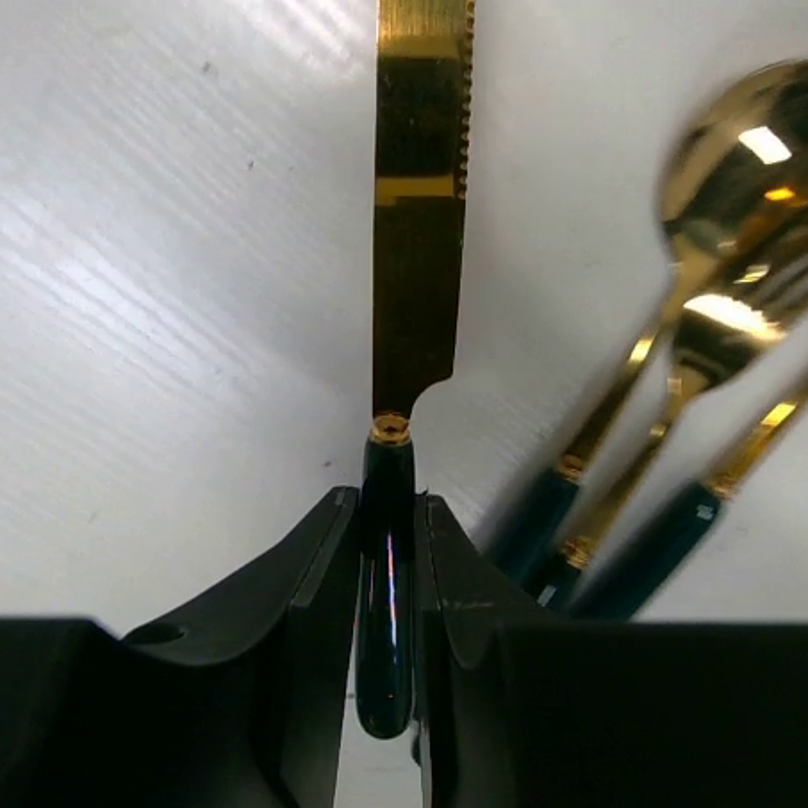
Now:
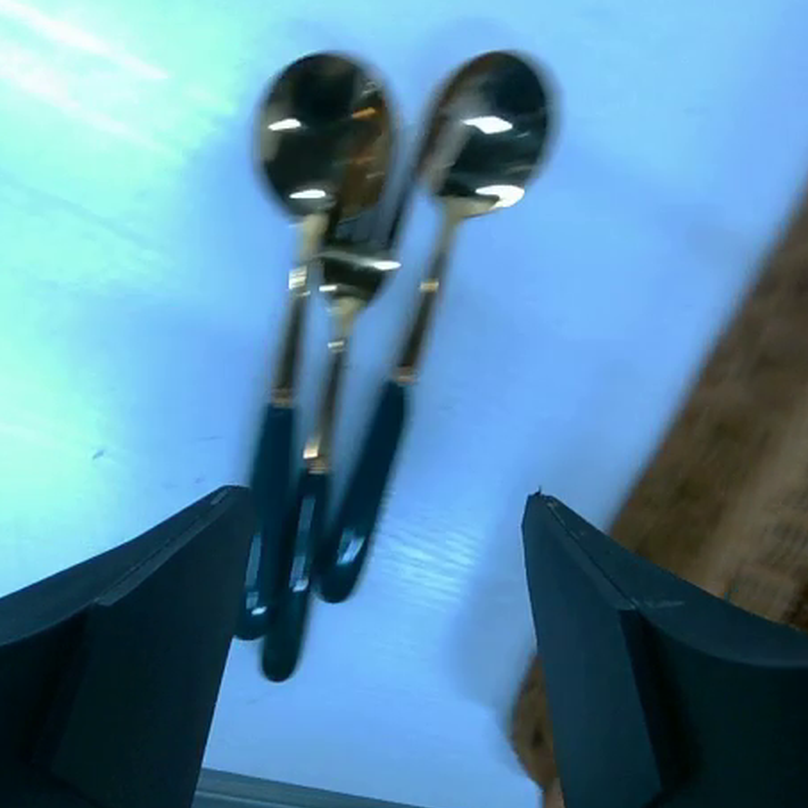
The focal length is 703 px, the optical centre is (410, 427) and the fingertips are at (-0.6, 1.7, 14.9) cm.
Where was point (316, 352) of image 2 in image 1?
[630, 428]
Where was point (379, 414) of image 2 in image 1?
[665, 520]
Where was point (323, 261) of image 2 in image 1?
[686, 317]
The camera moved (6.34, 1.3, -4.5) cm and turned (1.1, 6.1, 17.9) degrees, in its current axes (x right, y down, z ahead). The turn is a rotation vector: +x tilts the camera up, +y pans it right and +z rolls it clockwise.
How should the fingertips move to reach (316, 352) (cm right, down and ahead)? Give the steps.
In image 1: (630, 428)
Lens distortion: small
Corrected for the turn = (630, 428) rotated by (-1.1, -6.1, -17.9) degrees = (543, 387)
Disparity in x = 543 − 316 = 227 px
Pixels from centre = 543 − 410 = 133 px
Depth = (focal length × move right − pixels from centre × move ahead) / disparity = (703 × 6.34 − 133 × (-4.5)) / 227 = (4457.02 − (-598.5)) / 227 = 5055.52 / 227 = 22.3 cm
Right of the camera = (x − centre x) × depth / focal length = (316 − 410) × 22.3 / 703 = -3.0 cm
Down from the camera = (y − centre y) × depth / focal length = (352 − 427) × 22.3 / 703 = -2.4 cm
From the fingertips = (right, down, depth) − fingertips = (-3.0, -2.4, 22.3) − (-0.6, 1.7, 14.9) = (-2.4, -4.1, 7.4) cm
Between the fingers? no
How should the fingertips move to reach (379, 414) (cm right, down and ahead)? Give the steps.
In image 1: (665, 520)
Lens distortion: small
Corrected for the turn = (665, 520) rotated by (-1.1, -6.1, -17.9) degrees = (602, 461)
Disparity in x = 602 − 379 = 223 px
Pixels from centre = 602 − 410 = 192 px
Depth = (focal length × move right − pixels from centre × move ahead) / disparity = (703 × 6.34 − 192 × (-4.5)) / 223 = (4457.02 − (-864)) / 223 = 5321.02 / 223 = 23.9 cm
Right of the camera = (x − centre x) × depth / focal length = (379 − 410) × 23.9 / 703 = -1.1 cm
Down from the camera = (y − centre y) × depth / focal length = (414 − 427) × 23.9 / 703 = -0.4 cm
From the fingertips = (right, down, depth) − fingertips = (-1.1, -0.4, 23.9) − (-0.6, 1.7, 14.9) = (-0.5, -2.1, 9.0) cm
Between the fingers? no
